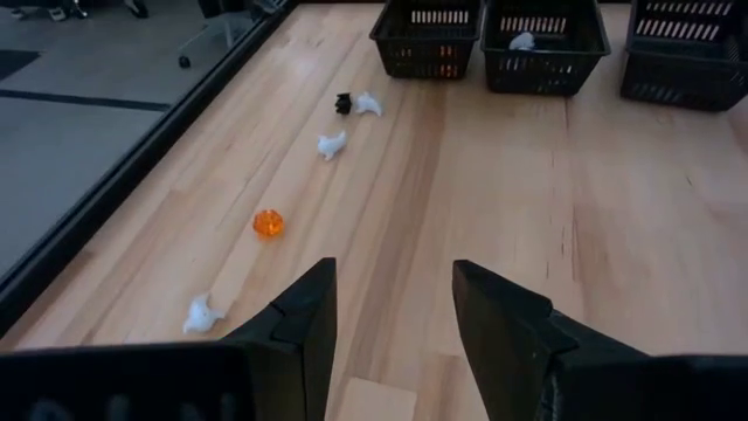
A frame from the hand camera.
TCP centering move for the white ghost located at x=203, y=316 (meters): 0.128 to the left, 0.097 down
the orange ball located at x=269, y=220 left/right of gripper: left
the orange ball located at x=269, y=220 along-axis offset from fingertips (meters): 0.184
the white ghost located at x=203, y=316 range from camera (meters): 0.255
